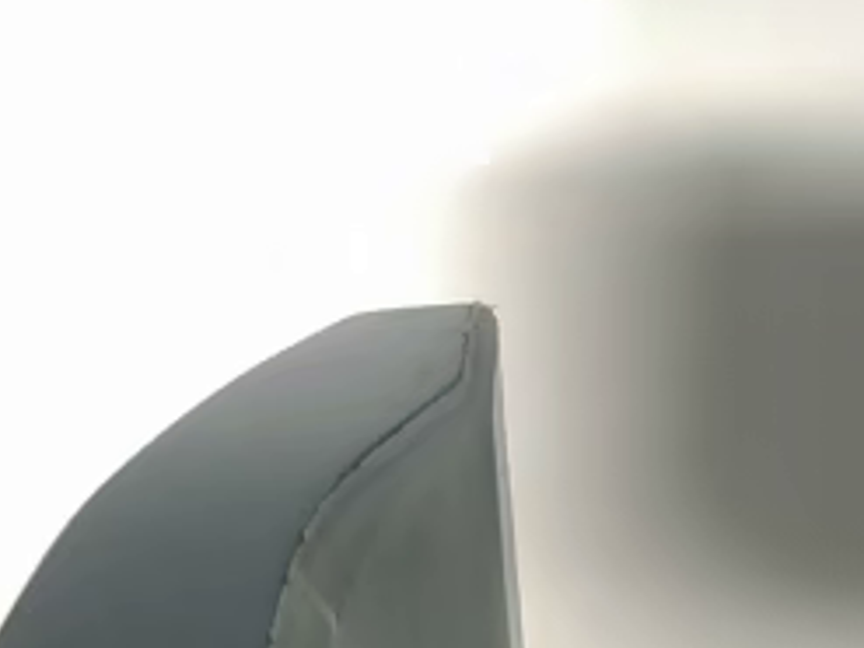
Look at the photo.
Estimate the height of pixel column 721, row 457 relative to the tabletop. About 0.0 cm.
